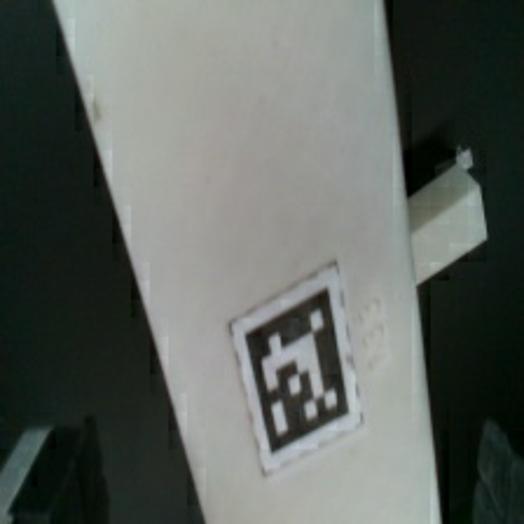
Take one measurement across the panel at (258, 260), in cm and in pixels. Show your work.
Physical size: about 6.0 cm
Edge pixels: (136, 274), (408, 244)
Size in the image = sqrt((408 - 136)^2 + (274 - 244)^2) = 274 px
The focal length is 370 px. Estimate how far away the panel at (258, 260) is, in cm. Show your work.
Distance from the camera = focal length * physical size / size in the image = 370 * 6.0 / 274 = 8.1 cm
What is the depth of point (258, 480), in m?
0.092
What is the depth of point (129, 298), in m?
0.275
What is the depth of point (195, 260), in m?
0.080
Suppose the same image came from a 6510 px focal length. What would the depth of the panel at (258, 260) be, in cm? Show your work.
Distance from the camera = focal length * physical size / size in the image = 6510 * 6.0 / 274 = 142.6 cm
